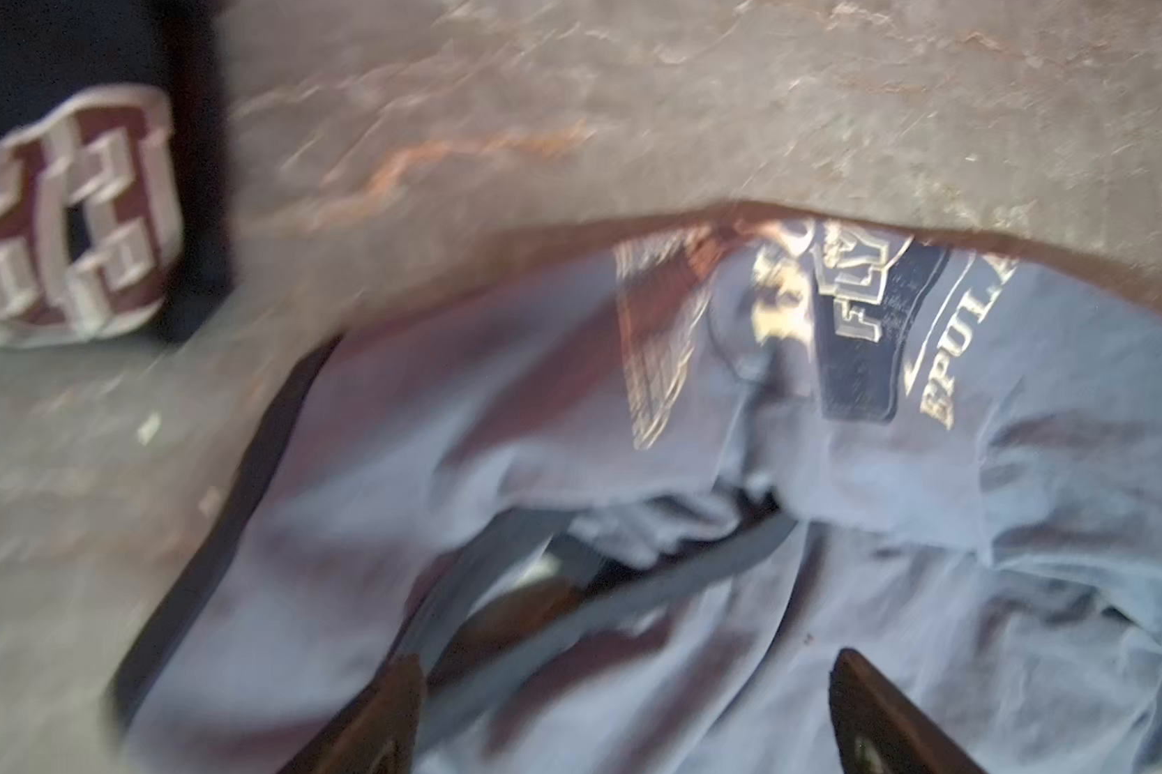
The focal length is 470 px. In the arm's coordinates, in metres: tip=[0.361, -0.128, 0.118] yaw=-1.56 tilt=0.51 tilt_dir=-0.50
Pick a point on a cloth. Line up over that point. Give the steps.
Cloth: at (94, 159)
Spot straight below the gripper: (555, 537)
Error right in the image ≈ -0.130 m
Error up in the image ≈ 0.116 m
Image right, in the arm's axes = (cos(yaw), sin(yaw)) = (cos(-1.56), sin(-1.56)) = (0.011, -1.000)
Image up, in the arm's axes = (-sin(yaw), cos(yaw)) = (1.000, 0.011)
Move = error right × image right + error up × image up = -0.130 × (0.011, -1.000) + 0.116 × (1.000, 0.011) = (0.115, 0.131) m
Target = tip + move = (0.361, -0.128) + (0.115, 0.131) = (0.476, 0.003) m
Distance to move = √(0.115² + 0.131²) = 0.174 m
Already lined up (within 0.02 m)? 0.174 ≥ 0.02, so no
